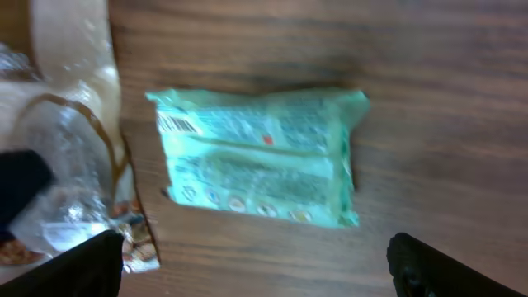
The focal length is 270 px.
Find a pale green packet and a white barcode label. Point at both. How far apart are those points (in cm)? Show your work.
Pale green packet: pixel (257, 148), depth: about 13.9 cm
White barcode label: pixel (64, 234), depth: about 20.5 cm
Gap in the image plane: about 16.5 cm
Depth gap = 20.5 - 13.9 = 6.6 cm
Distance = sqrt(gap in the image plane^2 + depth gap^2) = sqrt(16.5^2 + 6.6^2) = 17.8 cm
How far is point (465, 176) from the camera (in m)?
0.139
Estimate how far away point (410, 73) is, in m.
0.129
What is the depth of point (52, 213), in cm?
20.2
